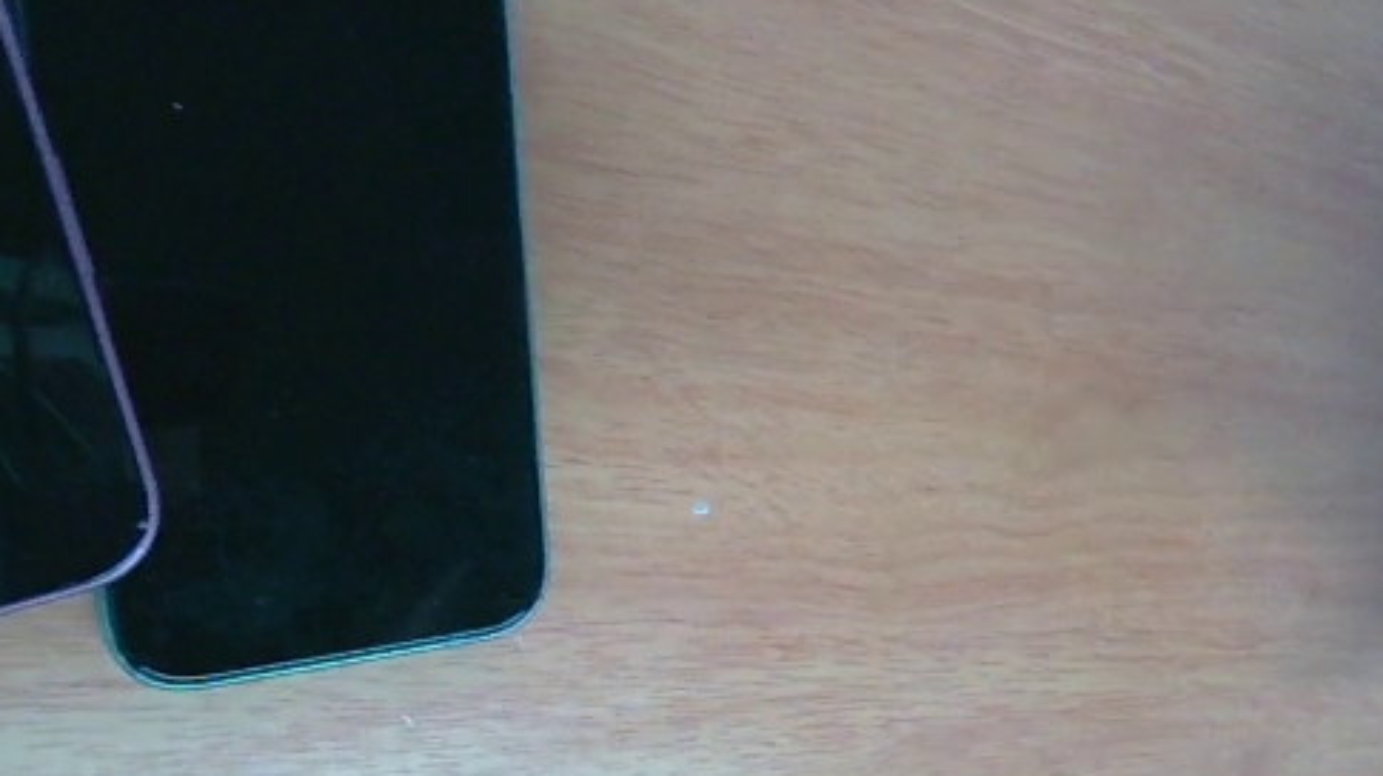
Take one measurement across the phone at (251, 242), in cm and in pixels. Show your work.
Actual size: about 6.4 cm
Edges: (98, 257), (521, 218)
Size in the image = sqrt((521 - 98)^2 + (257 - 218)^2) = 425 px
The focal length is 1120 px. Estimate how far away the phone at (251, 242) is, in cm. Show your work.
Depth = focal length * actual size / size in the image = 1120 * 6.4 / 425 = 16.9 cm
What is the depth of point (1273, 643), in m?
0.307
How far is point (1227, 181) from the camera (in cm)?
27.9
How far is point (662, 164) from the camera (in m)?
0.207
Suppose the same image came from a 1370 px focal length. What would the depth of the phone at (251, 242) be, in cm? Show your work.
Depth = focal length * actual size / size in the image = 1370 * 6.4 / 425 = 20.6 cm
